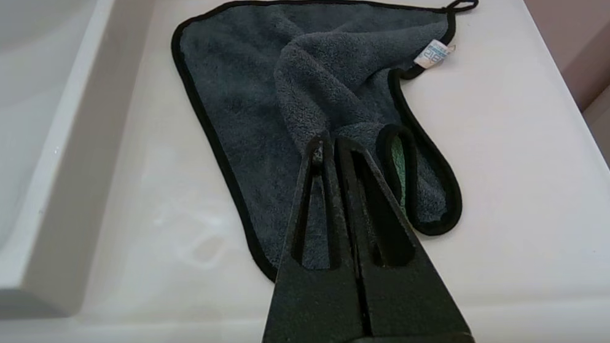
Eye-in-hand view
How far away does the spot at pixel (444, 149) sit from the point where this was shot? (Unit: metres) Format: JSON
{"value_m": 0.297}
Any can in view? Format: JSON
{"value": false}
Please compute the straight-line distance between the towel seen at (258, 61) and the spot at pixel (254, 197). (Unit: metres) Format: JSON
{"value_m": 0.121}
